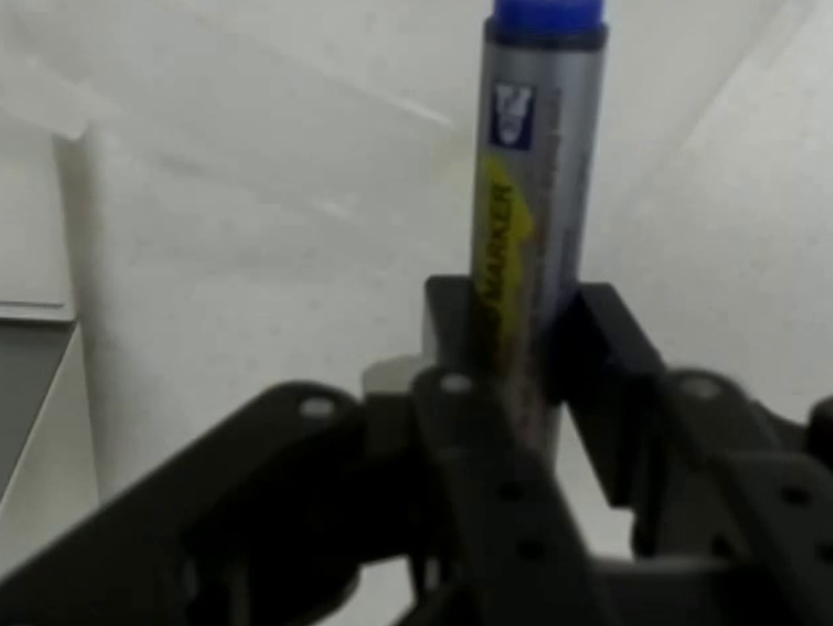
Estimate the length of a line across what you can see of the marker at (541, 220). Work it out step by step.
True size ≈ 1.7 cm
Endpoints: (474, 213), (582, 225)
Apparent size = √((582 − 474)² + (225 − 213)²) = 109 px
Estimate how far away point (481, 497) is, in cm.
9.6
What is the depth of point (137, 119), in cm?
28.7
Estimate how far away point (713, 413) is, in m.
0.122
